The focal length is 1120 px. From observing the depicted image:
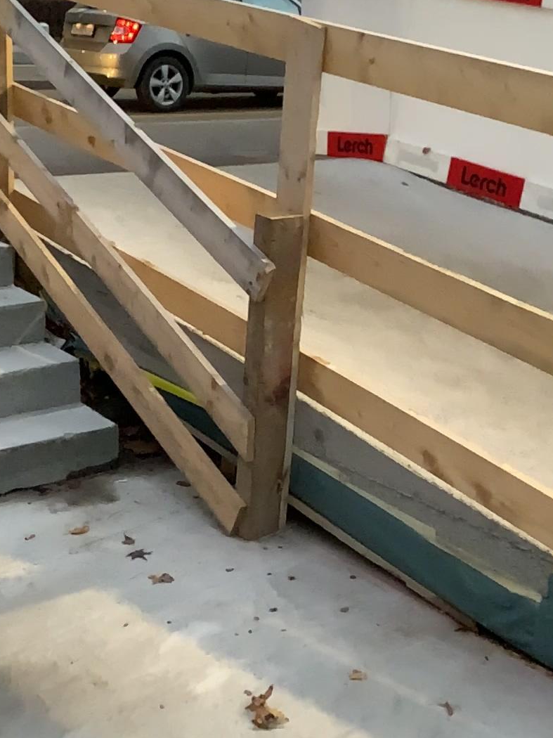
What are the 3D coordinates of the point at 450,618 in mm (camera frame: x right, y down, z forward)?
(445, 642, 2967)

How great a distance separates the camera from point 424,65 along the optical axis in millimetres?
2725

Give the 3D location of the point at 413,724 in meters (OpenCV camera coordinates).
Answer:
(0.30, 0.78, 2.55)

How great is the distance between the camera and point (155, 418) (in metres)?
3.69

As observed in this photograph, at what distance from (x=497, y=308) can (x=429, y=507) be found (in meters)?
0.63

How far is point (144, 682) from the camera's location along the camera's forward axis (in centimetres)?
269

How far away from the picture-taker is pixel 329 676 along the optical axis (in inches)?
107

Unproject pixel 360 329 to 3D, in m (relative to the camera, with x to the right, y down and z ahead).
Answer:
(0.30, -0.14, 3.99)

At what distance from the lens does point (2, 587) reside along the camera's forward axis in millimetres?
3103

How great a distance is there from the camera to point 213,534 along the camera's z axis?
11.3ft

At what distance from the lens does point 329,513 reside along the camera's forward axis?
3.34 meters

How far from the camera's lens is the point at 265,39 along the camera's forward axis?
3124 mm

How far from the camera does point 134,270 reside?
12.4ft

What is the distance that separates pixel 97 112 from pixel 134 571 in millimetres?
1482

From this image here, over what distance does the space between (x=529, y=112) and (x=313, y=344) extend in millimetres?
1490

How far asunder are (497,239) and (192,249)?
146 cm
